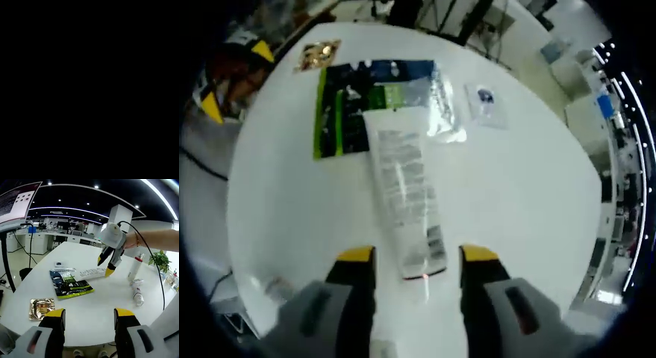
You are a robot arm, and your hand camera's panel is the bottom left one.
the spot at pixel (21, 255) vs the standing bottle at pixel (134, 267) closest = the standing bottle at pixel (134, 267)
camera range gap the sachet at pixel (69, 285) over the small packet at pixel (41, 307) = 9.9 cm
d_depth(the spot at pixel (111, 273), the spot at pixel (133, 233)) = 6.9 cm
